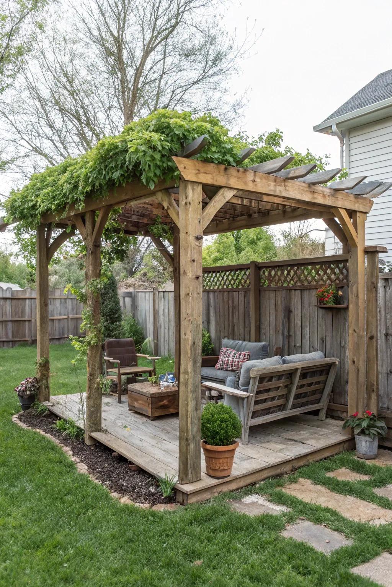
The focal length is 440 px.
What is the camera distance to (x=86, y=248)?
4582mm

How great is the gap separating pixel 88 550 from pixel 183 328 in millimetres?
1516

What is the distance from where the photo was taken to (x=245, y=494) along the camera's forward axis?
3395 mm

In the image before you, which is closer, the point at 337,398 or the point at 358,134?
the point at 337,398

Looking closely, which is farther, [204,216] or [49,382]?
[49,382]

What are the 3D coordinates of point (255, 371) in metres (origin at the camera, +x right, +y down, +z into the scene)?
(0.53, 0.70, 3.95)

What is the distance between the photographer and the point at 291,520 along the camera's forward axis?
2980mm

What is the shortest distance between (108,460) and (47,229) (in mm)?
3162

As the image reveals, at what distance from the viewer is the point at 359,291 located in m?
4.58

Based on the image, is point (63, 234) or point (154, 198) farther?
point (63, 234)

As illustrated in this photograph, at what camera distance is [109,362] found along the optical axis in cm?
678

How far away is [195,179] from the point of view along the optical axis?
3.23m

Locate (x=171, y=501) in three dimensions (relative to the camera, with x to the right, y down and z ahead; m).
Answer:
(-0.18, 1.55, 3.28)

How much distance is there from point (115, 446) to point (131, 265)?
43.2 feet

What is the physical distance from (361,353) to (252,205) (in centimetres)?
206

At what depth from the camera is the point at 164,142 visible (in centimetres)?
313

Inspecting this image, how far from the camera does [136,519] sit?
2957mm

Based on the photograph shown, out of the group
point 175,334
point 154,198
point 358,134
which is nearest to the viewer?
point 154,198

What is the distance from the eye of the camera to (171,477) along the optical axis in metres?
3.36

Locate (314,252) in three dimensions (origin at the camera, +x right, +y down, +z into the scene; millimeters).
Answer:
(3415, -1179, 12703)

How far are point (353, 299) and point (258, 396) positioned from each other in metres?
1.47

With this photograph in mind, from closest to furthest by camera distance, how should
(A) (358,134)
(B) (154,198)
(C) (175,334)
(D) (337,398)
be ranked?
(B) (154,198), (D) (337,398), (C) (175,334), (A) (358,134)

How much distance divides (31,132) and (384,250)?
10.0m
